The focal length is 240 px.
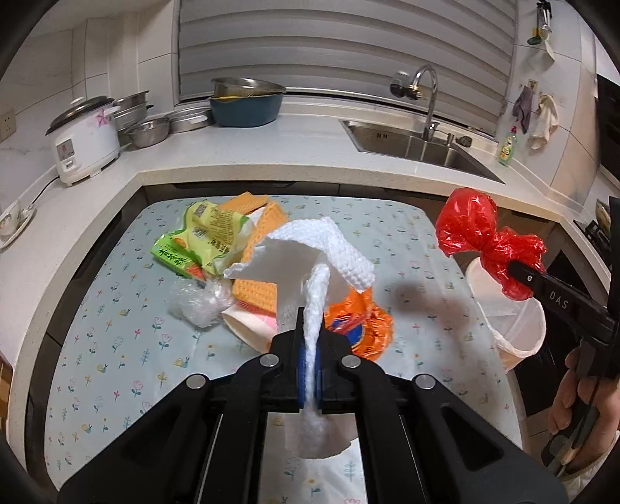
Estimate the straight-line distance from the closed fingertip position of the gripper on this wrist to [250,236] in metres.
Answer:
0.163

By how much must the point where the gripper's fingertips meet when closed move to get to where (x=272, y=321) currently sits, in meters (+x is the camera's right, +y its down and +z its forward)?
(-0.042, 0.041, 0.122)

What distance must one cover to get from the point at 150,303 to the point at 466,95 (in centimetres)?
145.9

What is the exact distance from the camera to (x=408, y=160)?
58.2 cm

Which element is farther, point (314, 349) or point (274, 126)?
point (274, 126)

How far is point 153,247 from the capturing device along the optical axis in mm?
345

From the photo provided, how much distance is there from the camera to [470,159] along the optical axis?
30.90 inches

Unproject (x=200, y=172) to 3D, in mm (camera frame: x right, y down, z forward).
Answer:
(-252, -180, 483)

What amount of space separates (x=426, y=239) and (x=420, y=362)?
0.857ft

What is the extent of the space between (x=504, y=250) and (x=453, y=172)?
0.501 meters

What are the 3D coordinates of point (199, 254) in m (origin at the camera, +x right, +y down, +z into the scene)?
(-0.155, 0.003, 0.307)

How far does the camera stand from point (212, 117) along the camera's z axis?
73.7 centimetres

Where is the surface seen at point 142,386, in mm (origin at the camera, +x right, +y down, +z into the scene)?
(-205, 164, 202)

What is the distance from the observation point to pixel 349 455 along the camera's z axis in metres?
0.174

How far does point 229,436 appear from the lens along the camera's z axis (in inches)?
1.76

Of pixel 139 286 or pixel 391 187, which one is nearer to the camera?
pixel 139 286

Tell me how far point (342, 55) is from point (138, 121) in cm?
87.0

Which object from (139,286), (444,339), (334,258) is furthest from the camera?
(139,286)

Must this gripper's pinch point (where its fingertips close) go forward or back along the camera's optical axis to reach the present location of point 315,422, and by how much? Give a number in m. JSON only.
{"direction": "back", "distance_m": 0.046}

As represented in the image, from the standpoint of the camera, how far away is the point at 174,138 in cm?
65.1

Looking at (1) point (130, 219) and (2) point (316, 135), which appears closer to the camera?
(1) point (130, 219)

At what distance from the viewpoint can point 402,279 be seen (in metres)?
0.357

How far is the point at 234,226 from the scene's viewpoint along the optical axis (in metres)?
0.278

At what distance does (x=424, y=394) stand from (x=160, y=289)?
1.214 ft

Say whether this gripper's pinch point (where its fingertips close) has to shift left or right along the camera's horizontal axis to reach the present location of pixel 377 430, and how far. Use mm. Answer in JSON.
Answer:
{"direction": "right", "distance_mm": 18}

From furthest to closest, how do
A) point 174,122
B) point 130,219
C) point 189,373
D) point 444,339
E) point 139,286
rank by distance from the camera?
point 174,122, point 130,219, point 139,286, point 444,339, point 189,373

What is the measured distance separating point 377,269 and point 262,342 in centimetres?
21.6
